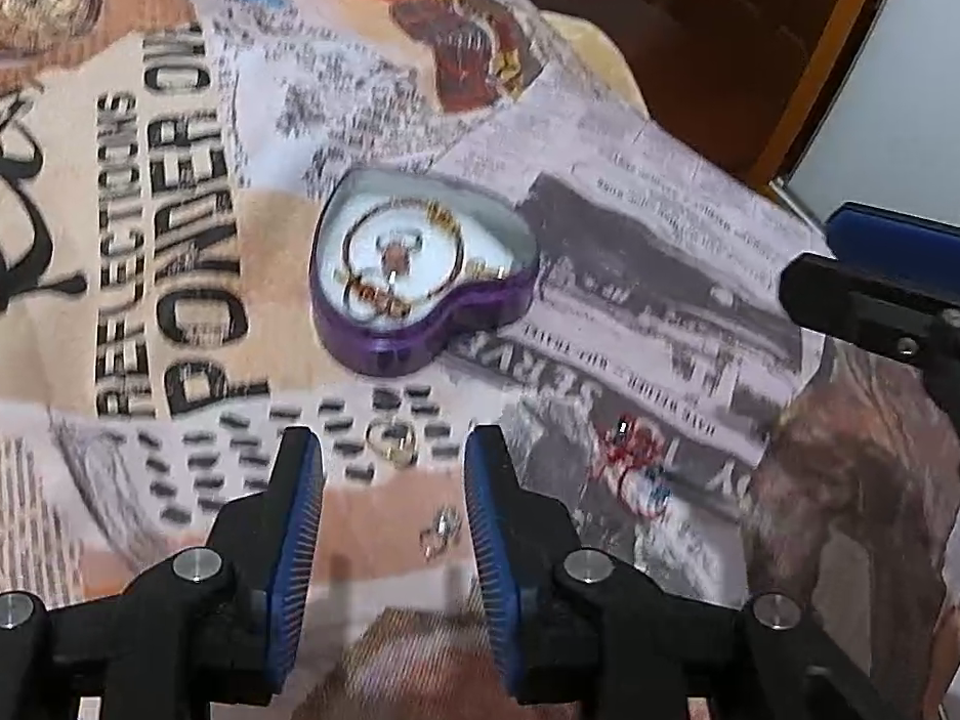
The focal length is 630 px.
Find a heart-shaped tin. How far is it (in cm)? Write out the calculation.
Pixel: (423, 285)
Edges: (311, 257), (531, 301)
Apparent size = sqrt((531 - 311)^2 + (301 - 257)^2) = 224 px
Real size ≈ 9.7 cm
Distance = focal length * real size / apparent size = 630 * 9.7 / 224 = 27.3 cm
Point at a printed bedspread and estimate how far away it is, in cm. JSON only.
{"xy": [6, 531], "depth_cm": 15.7}
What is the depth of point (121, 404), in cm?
22.5
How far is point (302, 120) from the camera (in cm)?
34.0
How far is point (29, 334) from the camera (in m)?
0.226
